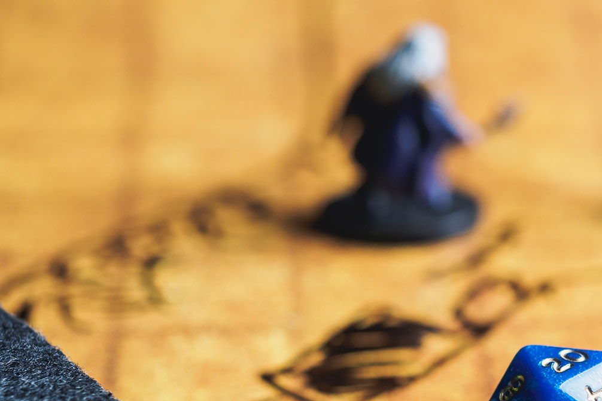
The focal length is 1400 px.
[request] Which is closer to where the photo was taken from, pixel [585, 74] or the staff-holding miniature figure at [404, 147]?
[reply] staff-holding miniature figure at [404, 147]
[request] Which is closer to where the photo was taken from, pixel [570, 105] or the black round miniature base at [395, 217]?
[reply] black round miniature base at [395, 217]
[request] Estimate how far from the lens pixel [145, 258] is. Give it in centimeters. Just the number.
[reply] 22.5
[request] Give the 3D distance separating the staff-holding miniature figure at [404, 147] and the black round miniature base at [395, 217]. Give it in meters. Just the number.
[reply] 0.012
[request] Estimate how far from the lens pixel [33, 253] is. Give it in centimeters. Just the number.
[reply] 22.4
